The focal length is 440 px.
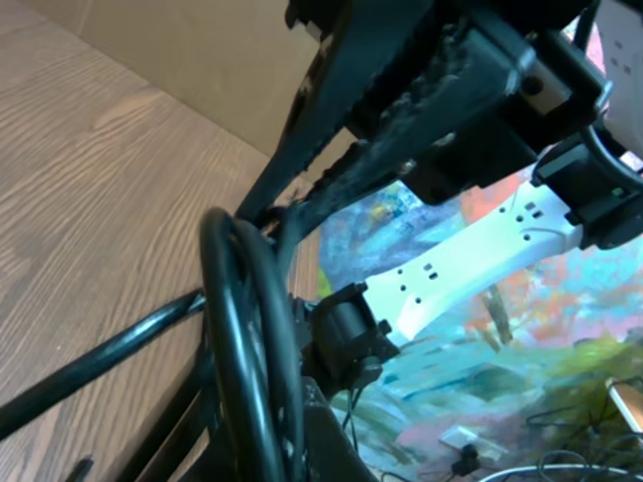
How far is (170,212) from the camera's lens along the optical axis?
614mm

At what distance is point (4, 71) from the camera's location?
0.602 metres

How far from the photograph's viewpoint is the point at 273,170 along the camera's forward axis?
0.385ft

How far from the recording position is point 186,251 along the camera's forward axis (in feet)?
1.906

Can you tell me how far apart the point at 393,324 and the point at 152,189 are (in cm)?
41.0

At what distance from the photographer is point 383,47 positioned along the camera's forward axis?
117 millimetres

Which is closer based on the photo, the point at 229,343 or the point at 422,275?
the point at 229,343

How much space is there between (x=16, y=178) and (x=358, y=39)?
526 millimetres

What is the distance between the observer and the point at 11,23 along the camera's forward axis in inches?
27.36

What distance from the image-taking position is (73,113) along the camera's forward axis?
0.633m

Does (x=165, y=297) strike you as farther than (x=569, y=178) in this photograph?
Yes

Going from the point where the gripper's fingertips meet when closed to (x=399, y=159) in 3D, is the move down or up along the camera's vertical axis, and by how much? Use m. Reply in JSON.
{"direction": "up", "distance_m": 0.057}

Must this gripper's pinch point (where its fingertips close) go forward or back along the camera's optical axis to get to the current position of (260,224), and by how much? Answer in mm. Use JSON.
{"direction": "forward", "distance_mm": 26}

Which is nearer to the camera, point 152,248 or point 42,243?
point 42,243

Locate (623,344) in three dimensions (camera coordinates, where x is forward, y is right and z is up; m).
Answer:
(1.223, 0.809, -0.279)

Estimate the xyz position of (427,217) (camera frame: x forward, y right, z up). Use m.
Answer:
(1.025, 0.243, 0.054)

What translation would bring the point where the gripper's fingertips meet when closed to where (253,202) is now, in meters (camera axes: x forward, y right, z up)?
(0.023, -0.010, 0.044)

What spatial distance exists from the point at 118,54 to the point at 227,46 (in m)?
0.218

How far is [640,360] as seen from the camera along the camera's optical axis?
1.251 metres

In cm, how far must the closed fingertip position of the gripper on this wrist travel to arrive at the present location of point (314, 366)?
36.0

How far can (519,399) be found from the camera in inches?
54.10

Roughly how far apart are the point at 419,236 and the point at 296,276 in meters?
0.453

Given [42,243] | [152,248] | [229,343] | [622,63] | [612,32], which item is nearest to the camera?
[229,343]

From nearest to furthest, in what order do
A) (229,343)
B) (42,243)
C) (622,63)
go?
(229,343) → (622,63) → (42,243)

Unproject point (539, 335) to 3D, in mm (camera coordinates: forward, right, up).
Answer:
(1219, 587, -256)

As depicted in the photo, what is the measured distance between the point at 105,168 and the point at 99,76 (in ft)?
0.854

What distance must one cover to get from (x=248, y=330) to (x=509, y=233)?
38.4 centimetres
